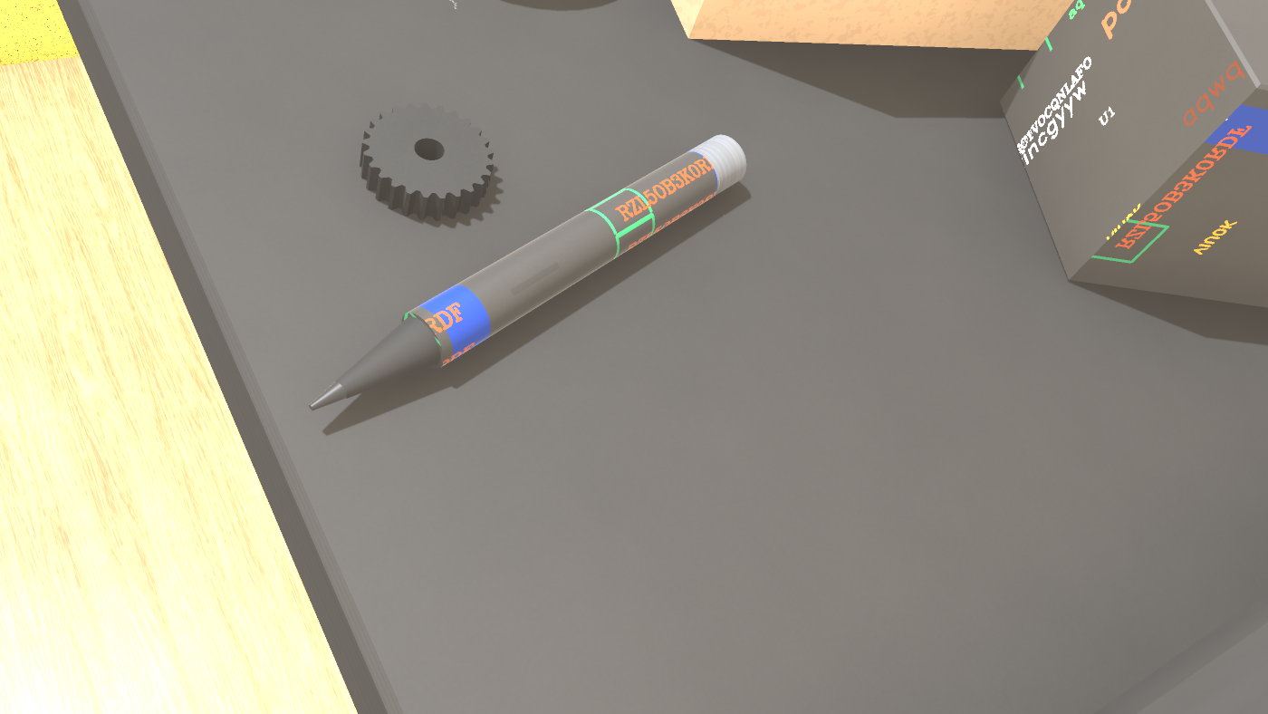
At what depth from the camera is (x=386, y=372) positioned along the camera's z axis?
0.207 meters

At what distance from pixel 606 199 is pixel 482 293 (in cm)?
4.4

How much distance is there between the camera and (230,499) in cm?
90.0

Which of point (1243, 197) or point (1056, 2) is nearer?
point (1243, 197)

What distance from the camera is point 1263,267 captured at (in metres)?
0.298

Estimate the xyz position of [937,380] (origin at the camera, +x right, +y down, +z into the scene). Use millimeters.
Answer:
(75, 6, 261)

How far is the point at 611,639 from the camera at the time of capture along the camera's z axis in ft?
0.653

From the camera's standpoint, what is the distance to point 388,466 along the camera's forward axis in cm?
20.6

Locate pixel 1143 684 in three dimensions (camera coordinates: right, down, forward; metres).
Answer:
(0.104, 0.067, 0.217)

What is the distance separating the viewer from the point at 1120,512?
0.253 m

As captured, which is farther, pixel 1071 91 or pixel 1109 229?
pixel 1071 91

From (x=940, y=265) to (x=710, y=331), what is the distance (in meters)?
0.076

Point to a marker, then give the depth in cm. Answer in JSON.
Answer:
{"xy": [542, 268], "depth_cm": 22.8}

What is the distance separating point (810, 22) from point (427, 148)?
13.3cm

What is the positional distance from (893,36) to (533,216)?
15.0cm

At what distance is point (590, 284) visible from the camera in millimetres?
246

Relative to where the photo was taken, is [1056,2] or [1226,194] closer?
[1226,194]

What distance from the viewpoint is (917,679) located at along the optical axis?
0.212 m
